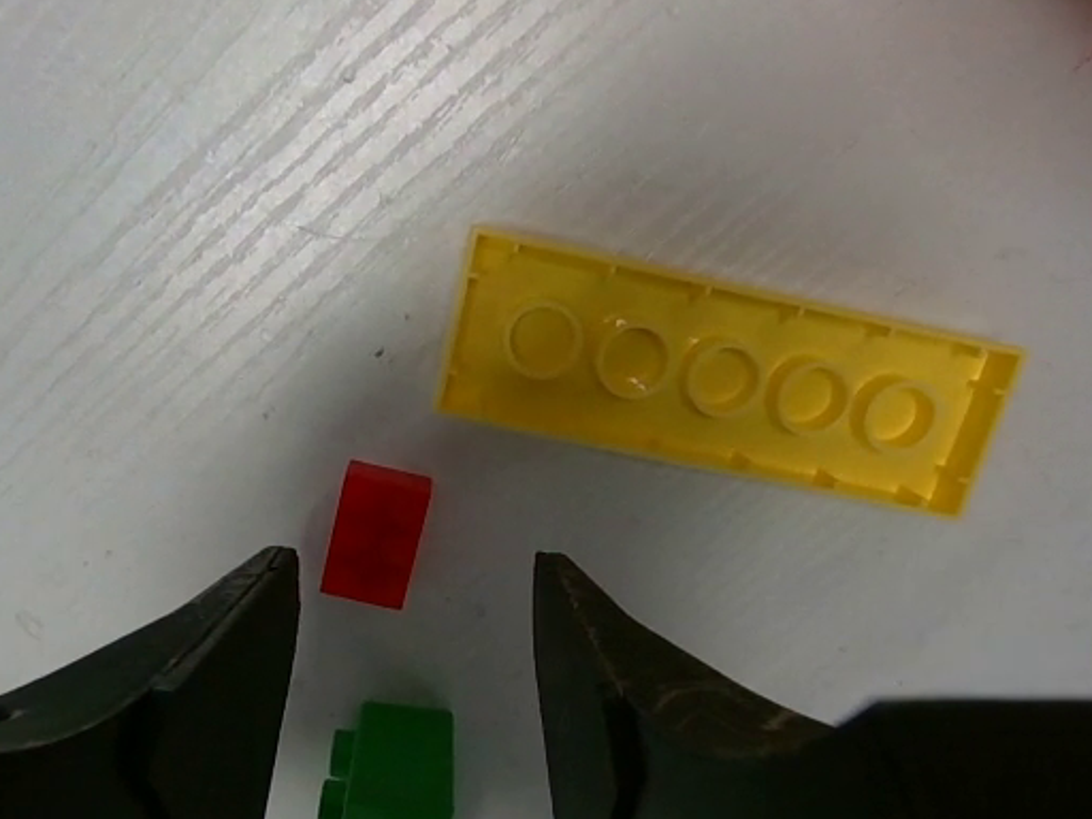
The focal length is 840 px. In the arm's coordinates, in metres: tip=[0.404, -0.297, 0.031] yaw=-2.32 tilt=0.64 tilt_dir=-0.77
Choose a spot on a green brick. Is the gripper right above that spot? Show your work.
Green brick: at (384, 815)
Spot straight below the gripper: (413, 554)
Gap right in the image ≈ -0.004 m
Gap up in the image ≈ -0.041 m
Image right, in the arm's axes = (cos(yaw), sin(yaw)) = (cos(-2.32), sin(-2.32)) = (-0.681, -0.732)
Image up, in the arm's axes = (-sin(yaw), cos(yaw)) = (0.732, -0.681)
Move = gap right × image right + gap up × image up = -0.004 × (-0.681, -0.732) + (-0.041) × (0.732, -0.681) = (-0.027, 0.031) m
Goal = tip + move = (0.404, -0.297) + (-0.027, 0.031) = (0.377, -0.266) m
Length of the move = √((-0.027)² + 0.031²) = 0.041 m
Lined up (within 0.02 m)? 0.041 ≥ 0.02, so no
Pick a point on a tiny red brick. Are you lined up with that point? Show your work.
Tiny red brick: at (380, 517)
Spot straight below the gripper: (413, 554)
Gap right in the image ≈ -0.005 m
Gap up in the image ≈ 0.007 m
Image right, in the arm's axes = (cos(yaw), sin(yaw)) = (cos(-2.32), sin(-2.32)) = (-0.681, -0.732)
Image up, in the arm's axes = (-sin(yaw), cos(yaw)) = (0.732, -0.681)
Move = gap right × image right + gap up × image up = -0.005 × (-0.681, -0.732) + 0.007 × (0.732, -0.681) = (0.009, -0.001) m
Goal = tip + move = (0.404, -0.297) + (0.009, -0.001) = (0.413, -0.298) m
Length of the move = √(0.009² + (-0.001)²) = 0.009 m
Lined up (within 0.02 m)? 0.009 < 0.02, so yes
